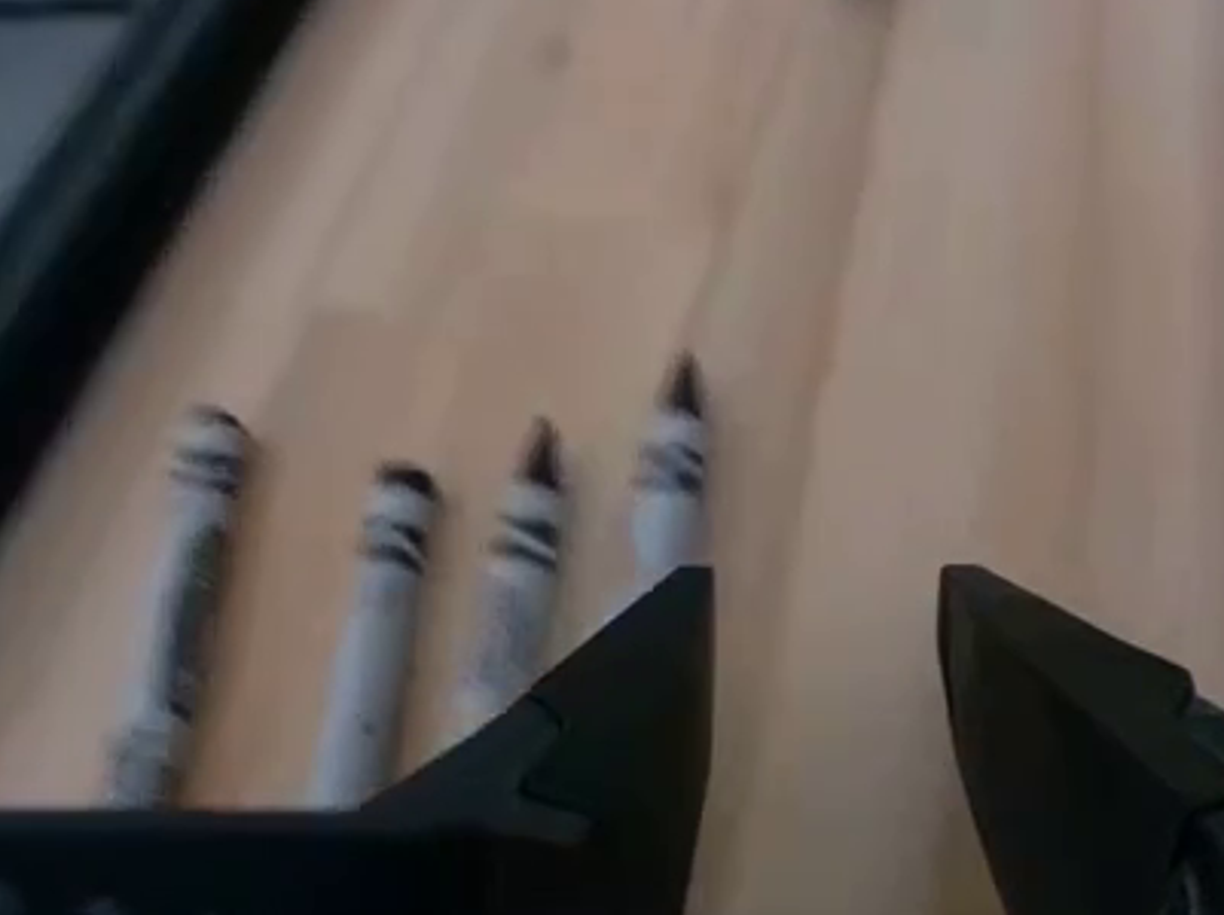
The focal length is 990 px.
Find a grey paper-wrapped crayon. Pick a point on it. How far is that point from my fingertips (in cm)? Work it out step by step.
Where the fingertips would meet: at (849, 615), depth ≈ 11.0 cm
Grey paper-wrapped crayon: at (523, 556), depth ≈ 13.1 cm
Ahead = object depth - fingertip depth = 13.1 - 11.0 = 2.1 cm
Right of the fingertips ≈ -4.1 cm
Down from the fingertips ≈ -0.4 cm
Distance = √(ahead² + right² + down²) = √(2.1² + (-4.1)² + (-0.4)²) = 4.6 cm
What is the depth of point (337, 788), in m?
0.126
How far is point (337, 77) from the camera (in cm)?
20.1
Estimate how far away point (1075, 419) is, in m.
0.130
